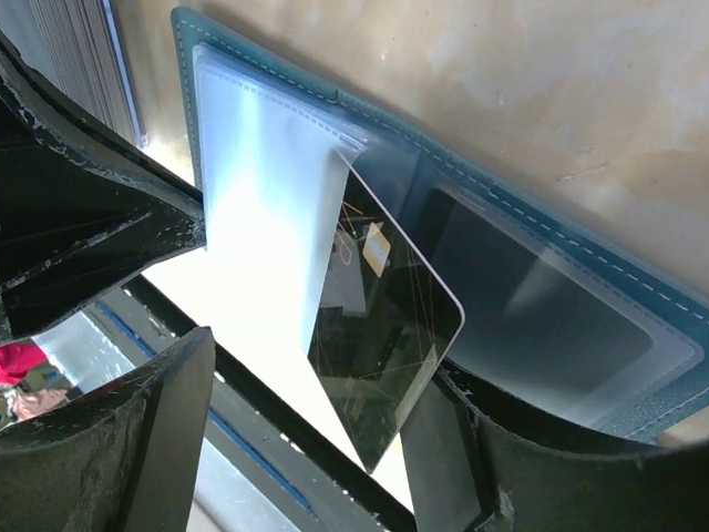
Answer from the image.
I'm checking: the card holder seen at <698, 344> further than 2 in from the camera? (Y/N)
Y
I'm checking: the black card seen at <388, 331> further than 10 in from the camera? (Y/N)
N
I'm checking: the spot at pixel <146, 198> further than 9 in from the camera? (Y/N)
N
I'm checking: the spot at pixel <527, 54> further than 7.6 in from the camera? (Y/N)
N
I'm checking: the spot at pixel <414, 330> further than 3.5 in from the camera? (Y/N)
Y
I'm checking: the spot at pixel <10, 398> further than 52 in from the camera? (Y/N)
Y
